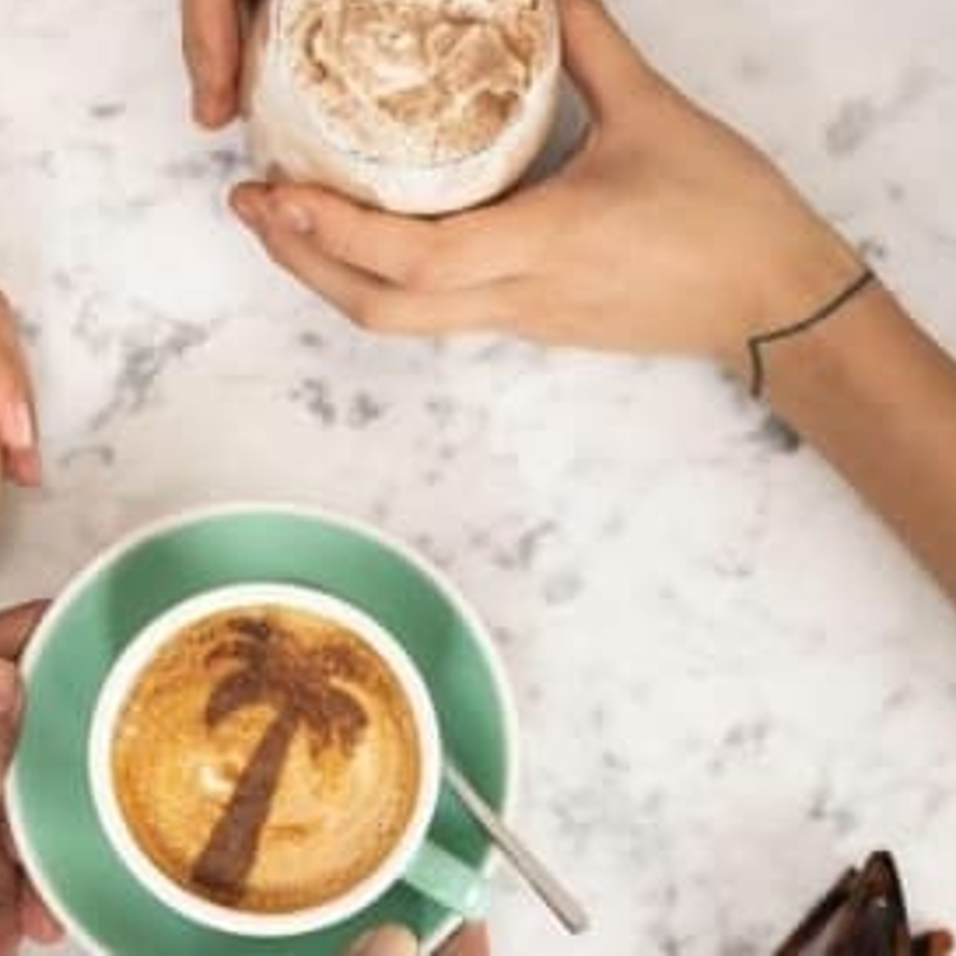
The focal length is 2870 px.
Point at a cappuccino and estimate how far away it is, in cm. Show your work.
Location: (267, 758)
Endpoints: (127, 695), (407, 828)
Span in pixels = sqrt((407 - 127)^2 + (828 - 695)^2) = 310 px
True span: about 8.7 cm
Depth = focal length * true span / span in pixels = 2870 * 8.7 / 310 = 80.5 cm
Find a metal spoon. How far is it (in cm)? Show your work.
Location: (520, 856)
Endpoints: (442, 761), (583, 929)
Span in pixels = sqrt((583 - 442)^2 + (929 - 761)^2) = 219 px
True span: about 6.2 cm
Depth = focal length * true span / span in pixels = 2870 * 6.2 / 219 = 81.3 cm
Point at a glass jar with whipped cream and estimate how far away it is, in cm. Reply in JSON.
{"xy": [404, 61], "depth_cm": 76.0}
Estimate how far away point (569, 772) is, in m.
0.869
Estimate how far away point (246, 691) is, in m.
0.811
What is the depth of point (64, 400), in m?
0.894
